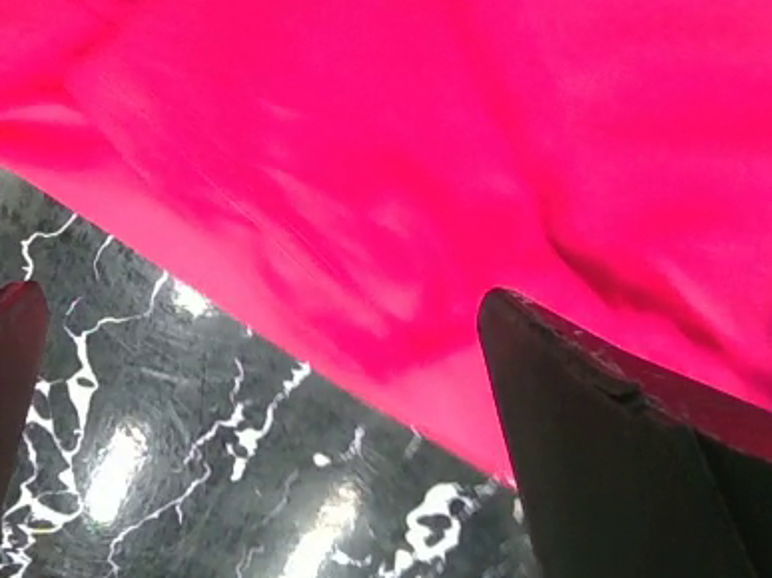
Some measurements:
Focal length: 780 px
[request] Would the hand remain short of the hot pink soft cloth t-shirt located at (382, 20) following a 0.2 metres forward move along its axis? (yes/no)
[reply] No.
